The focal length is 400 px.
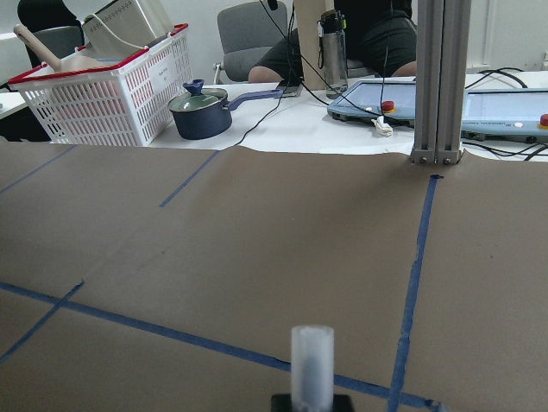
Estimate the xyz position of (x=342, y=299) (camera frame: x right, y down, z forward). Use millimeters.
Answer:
(72, 99, 423)

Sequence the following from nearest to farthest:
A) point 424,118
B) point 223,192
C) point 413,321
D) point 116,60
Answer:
1. point 413,321
2. point 424,118
3. point 223,192
4. point 116,60

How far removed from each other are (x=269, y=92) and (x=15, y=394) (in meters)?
0.852

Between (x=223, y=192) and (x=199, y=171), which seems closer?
(x=223, y=192)

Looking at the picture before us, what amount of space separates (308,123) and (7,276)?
75.5 centimetres

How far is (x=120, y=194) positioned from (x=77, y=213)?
0.249 feet

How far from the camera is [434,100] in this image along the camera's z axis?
1.772 ft

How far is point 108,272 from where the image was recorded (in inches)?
20.92

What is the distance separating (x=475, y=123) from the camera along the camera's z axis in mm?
834

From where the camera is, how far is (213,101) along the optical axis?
108.7 centimetres

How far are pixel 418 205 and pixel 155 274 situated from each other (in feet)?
1.165

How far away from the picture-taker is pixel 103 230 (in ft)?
2.028

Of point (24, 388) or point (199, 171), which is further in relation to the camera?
point (199, 171)

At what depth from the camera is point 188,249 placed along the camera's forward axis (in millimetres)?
541

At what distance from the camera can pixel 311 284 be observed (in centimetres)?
44.7

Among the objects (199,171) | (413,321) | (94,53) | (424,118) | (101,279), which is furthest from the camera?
(94,53)

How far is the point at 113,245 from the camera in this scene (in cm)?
58.1

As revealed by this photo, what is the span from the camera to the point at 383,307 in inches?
15.94

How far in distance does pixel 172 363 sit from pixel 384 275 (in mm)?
239

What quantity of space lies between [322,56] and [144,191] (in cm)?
71.1

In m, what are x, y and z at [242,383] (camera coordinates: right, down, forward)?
(-0.028, 0.161, 0.362)

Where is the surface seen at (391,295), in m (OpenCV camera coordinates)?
(0.122, 0.093, 0.414)

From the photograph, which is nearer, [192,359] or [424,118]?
[192,359]
